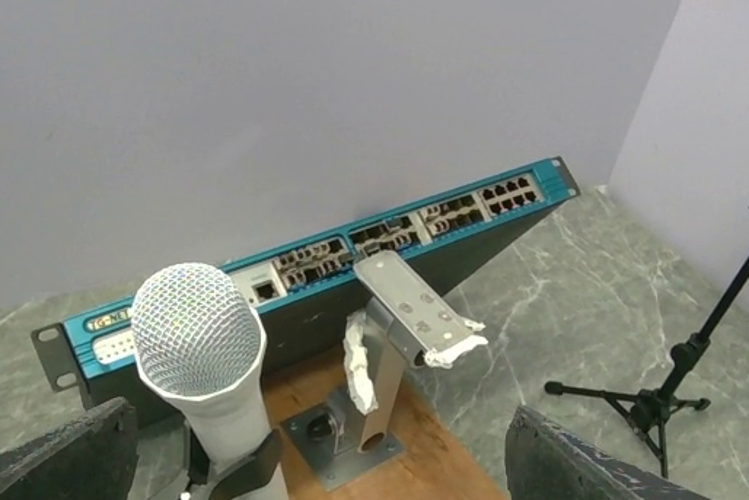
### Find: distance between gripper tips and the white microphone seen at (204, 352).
Around 88 mm to the white microphone seen at (204, 352).

